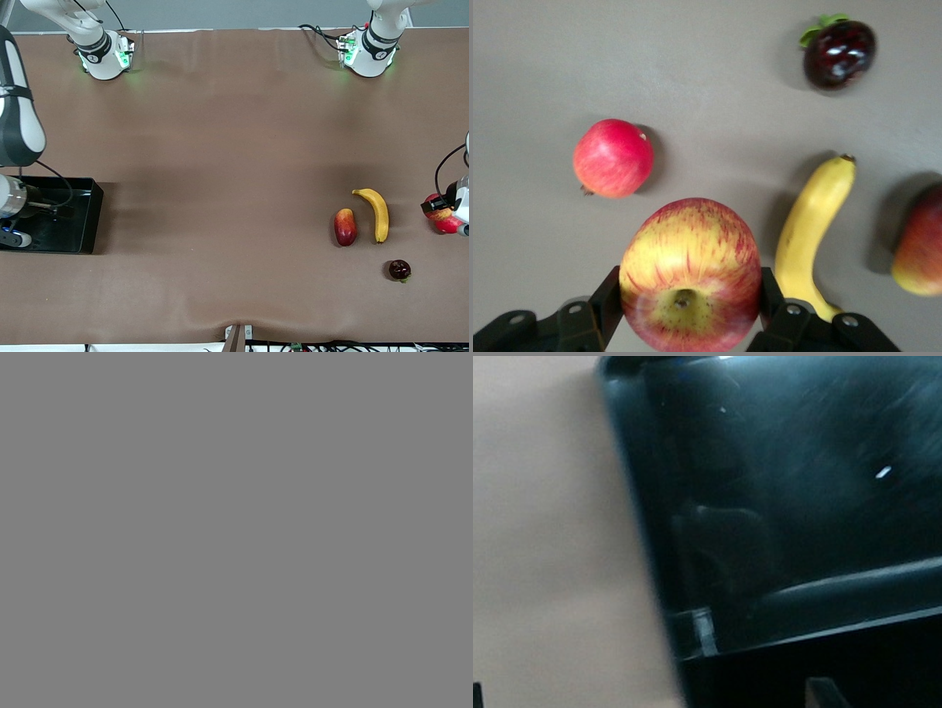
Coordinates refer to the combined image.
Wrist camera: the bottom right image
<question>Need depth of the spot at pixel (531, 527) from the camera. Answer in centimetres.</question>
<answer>38.6 cm from the camera.</answer>
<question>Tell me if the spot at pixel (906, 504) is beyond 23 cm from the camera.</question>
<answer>Yes.</answer>
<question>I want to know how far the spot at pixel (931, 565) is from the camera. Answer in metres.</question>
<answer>I'd estimate 0.403 m.</answer>
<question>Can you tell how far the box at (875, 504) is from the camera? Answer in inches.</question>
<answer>15.2 in, roughly.</answer>
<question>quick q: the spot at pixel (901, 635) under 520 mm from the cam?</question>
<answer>Yes.</answer>
